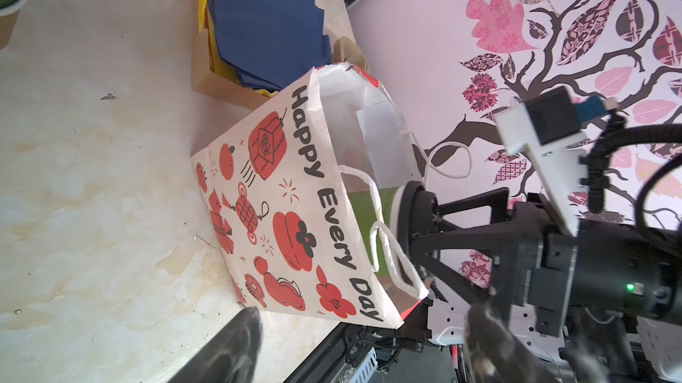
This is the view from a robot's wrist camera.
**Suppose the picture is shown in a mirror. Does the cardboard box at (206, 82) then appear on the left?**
No

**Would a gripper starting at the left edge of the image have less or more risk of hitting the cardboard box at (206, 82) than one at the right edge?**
More

